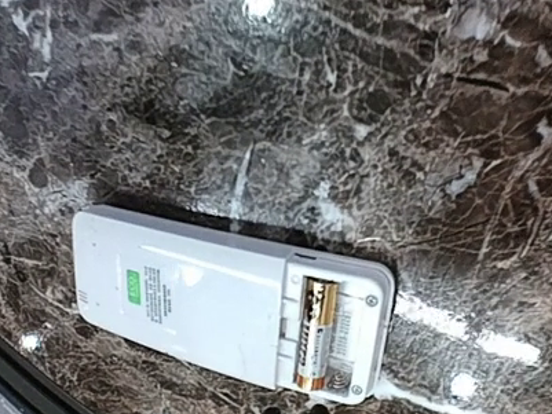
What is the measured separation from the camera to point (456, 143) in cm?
14.2

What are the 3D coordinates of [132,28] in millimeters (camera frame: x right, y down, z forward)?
(-61, -75, 184)

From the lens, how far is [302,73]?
0.520 feet

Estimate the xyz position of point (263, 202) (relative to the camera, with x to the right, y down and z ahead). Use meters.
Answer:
(-0.005, -0.002, 0.174)

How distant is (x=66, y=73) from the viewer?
0.204 meters

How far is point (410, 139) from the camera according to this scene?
148 mm

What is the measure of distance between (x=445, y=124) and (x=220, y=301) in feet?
0.327

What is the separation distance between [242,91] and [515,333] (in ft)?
0.429

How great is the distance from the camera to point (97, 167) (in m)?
0.205

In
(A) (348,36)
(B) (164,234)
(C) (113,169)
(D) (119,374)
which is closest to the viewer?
(A) (348,36)

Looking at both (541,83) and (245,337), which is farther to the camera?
(245,337)

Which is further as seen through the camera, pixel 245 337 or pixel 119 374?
pixel 119 374

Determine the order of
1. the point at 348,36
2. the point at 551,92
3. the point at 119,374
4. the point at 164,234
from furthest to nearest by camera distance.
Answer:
the point at 119,374 → the point at 164,234 → the point at 348,36 → the point at 551,92

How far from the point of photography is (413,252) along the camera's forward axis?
15.5cm

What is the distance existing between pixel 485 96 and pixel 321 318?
9.1 centimetres

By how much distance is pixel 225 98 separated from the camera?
0.565 ft

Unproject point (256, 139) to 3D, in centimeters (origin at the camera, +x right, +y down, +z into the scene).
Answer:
(-0.7, -2.4, 17.0)

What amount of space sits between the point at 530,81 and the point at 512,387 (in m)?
0.107

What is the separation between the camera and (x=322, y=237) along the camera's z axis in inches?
6.59

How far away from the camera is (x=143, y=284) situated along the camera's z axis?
0.183 m

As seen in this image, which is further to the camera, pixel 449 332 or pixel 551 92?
pixel 449 332

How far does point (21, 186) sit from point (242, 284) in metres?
0.150

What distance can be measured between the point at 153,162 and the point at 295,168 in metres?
0.063
